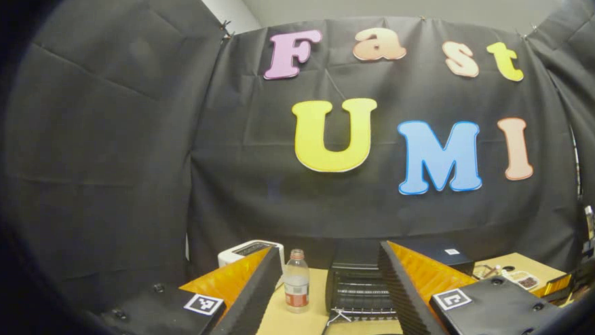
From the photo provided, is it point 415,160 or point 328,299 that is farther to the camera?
point 415,160

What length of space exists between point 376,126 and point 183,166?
2.863 feet

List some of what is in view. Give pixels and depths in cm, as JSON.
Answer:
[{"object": "electric oven", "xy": [361, 294], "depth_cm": 50.5}, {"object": "bottle", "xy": [296, 280], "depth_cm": 47.9}]

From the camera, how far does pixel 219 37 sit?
1.22 meters

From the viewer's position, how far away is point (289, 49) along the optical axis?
3.569 ft

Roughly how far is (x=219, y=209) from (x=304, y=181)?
42.5 cm

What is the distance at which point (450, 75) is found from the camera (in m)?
0.77

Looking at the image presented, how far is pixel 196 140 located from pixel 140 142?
0.34m

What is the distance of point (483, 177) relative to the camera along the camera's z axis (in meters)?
0.65

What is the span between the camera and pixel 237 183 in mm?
933

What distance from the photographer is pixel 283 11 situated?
222.4cm

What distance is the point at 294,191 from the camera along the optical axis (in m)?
0.87

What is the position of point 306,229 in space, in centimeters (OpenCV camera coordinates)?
(3.0, 28.0, 83.2)

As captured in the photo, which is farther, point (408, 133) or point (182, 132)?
point (182, 132)

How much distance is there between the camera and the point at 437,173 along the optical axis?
2.367ft

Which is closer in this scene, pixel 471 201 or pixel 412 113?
pixel 471 201

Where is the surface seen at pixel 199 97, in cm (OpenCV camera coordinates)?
(-53.0, -40.4, 101.5)

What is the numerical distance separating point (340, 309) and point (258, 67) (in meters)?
1.29
